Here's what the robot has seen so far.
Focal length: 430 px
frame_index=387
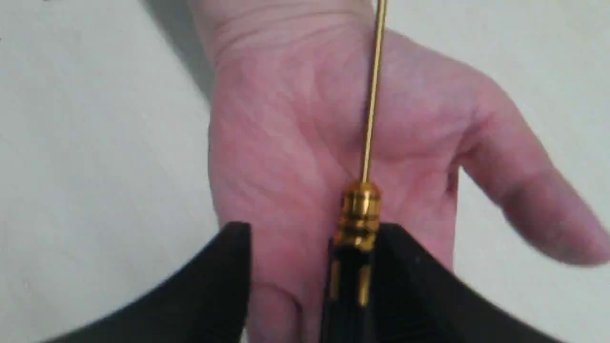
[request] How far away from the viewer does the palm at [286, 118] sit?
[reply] ~12.4 cm
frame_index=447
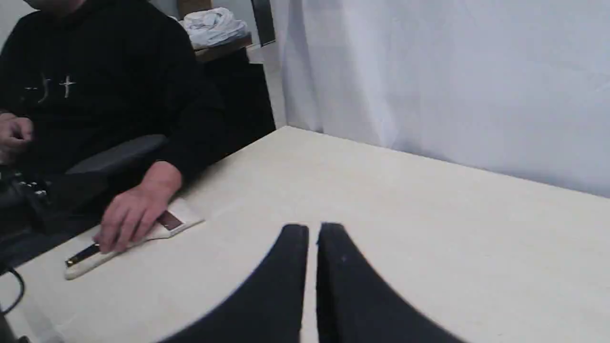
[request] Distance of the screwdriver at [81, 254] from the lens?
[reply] ~71.9 cm
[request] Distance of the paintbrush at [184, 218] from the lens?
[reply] ~79.1 cm
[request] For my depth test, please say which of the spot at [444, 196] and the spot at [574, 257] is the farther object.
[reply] the spot at [444, 196]
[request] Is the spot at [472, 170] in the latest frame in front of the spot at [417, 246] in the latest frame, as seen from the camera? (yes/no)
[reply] no
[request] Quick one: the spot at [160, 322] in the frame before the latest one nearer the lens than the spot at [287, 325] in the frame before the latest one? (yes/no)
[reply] yes
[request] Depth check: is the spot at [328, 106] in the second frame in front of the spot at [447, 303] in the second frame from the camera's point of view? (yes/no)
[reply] no
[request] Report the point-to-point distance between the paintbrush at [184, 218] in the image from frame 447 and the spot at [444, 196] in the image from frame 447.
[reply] ~47.2 cm
